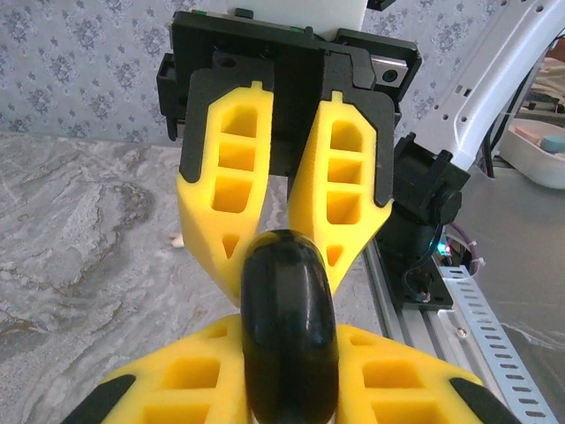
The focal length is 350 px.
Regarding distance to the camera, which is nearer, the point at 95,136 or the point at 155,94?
the point at 155,94

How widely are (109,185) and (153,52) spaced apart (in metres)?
0.258

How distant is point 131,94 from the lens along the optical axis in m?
0.650

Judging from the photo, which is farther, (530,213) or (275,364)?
(530,213)

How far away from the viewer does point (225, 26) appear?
11.1cm

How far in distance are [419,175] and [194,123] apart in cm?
31.8

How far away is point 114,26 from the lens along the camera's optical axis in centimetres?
58.4

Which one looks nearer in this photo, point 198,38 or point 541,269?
point 198,38

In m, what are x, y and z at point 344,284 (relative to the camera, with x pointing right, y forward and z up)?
(0.076, 0.411, -0.086)

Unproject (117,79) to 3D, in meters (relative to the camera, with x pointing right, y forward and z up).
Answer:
(-0.301, 0.636, 0.244)

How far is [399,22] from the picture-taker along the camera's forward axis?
0.588m

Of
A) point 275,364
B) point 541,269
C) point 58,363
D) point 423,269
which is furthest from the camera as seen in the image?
point 541,269

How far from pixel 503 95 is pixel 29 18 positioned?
28.49 inches

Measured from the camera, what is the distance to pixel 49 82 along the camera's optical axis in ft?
2.115

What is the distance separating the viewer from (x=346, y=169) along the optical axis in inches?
4.50

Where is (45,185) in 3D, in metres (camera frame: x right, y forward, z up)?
(-0.343, 0.500, 0.038)

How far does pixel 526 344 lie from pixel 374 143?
38.8 centimetres

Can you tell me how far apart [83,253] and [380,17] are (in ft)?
1.903

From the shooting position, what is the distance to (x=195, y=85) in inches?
4.12

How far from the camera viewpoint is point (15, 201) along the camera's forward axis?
464mm

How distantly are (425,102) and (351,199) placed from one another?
645 millimetres

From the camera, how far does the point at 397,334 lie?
362 mm

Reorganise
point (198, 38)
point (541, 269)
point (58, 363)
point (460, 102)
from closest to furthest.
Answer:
point (198, 38) < point (58, 363) < point (460, 102) < point (541, 269)
